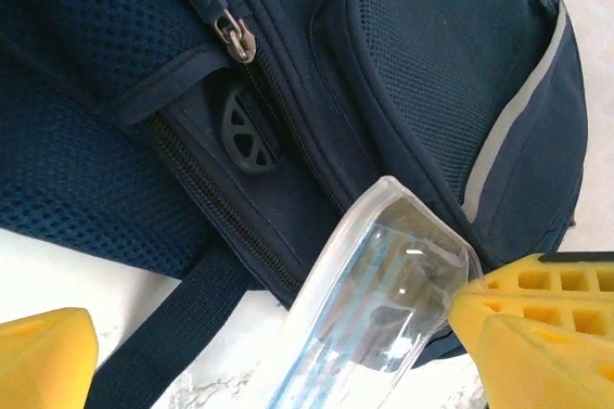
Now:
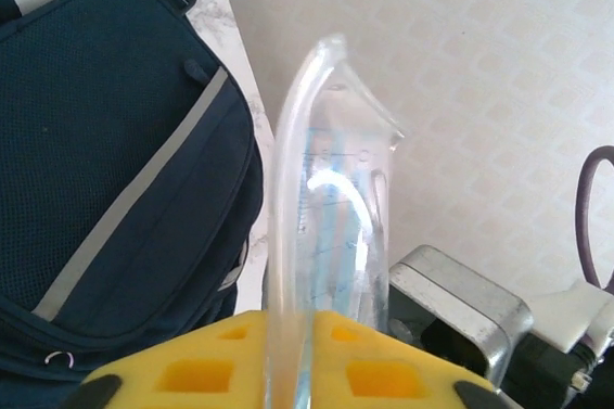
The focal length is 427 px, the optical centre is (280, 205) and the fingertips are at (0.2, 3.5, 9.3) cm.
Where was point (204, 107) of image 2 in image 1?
[558, 41]
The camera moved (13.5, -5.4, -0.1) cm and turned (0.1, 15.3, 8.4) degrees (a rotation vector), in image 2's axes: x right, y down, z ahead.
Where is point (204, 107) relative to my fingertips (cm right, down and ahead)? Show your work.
In image 1: (558, 41)
Lens distortion: small
With the camera's turn undone = (558, 41) rotated by (-0.1, -15.3, -8.4) degrees = (394, 34)
Shift in x = 394 - 204 = 190 px
Pixels from centre = 394 - 280 = 114 px
Depth = (focal length * move right - pixels from centre * move ahead) / shift = (427 * 13.5 - 114 * (-0.1)) / 190 = (5764.5 - (-11.4)) / 190 = 5775.9 / 190 = 30.4 cm
Right of the camera = (x - centre x) * depth / focal length = (204 - 280) * 30.4 / 427 = -5.4 cm
Down from the camera = (y - centre y) * depth / focal length = (107 - 205) * 30.4 / 427 = -7.0 cm
Offset = (right, down, depth) - fingertips = (-5.4, -7.0, 30.4) - (0.2, 3.5, 9.3) = (-5.6, -10.5, 21.1) cm
If I closed now, would that point be between the fingertips? no
